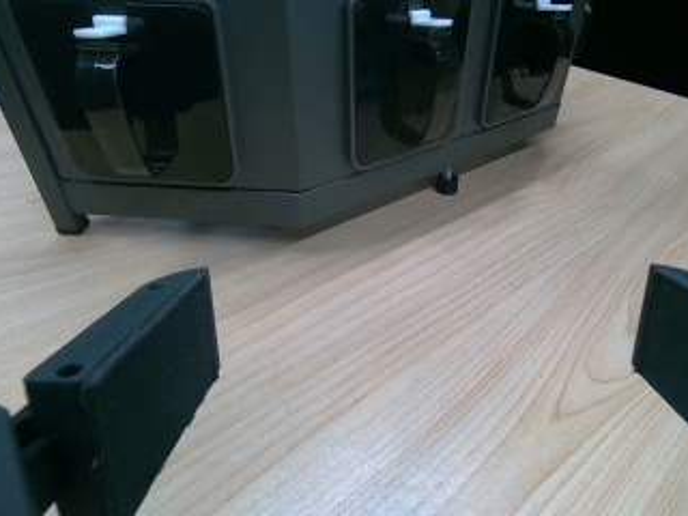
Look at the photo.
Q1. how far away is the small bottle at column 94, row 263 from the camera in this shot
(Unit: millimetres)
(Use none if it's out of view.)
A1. none

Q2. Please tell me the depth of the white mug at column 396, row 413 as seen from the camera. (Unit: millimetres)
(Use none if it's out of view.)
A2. none

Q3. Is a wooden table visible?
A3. yes

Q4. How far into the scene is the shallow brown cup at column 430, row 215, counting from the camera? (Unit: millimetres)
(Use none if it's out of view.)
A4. none

